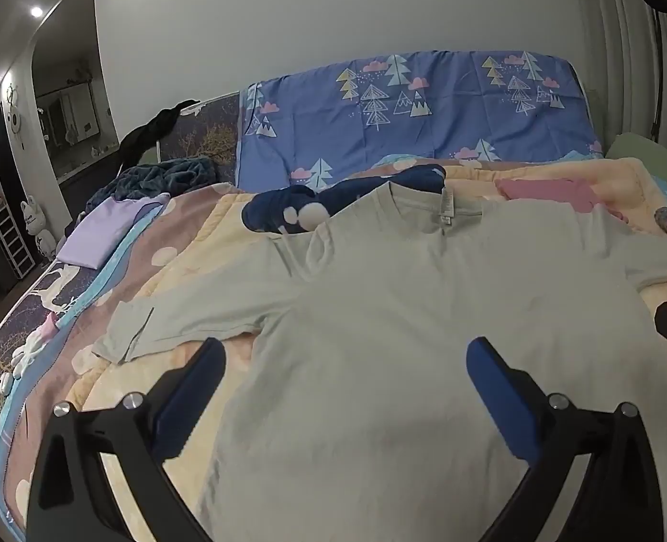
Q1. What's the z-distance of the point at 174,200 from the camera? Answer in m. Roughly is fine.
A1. Looks like 0.74 m.

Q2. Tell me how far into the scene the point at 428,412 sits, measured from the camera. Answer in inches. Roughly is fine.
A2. Depth: 8 in.

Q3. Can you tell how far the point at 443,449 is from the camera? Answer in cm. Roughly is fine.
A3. 18 cm or so.

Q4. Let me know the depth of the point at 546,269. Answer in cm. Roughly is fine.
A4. Depth: 29 cm.

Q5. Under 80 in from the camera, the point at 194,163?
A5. yes

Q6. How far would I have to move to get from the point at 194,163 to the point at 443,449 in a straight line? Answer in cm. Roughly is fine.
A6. roughly 123 cm

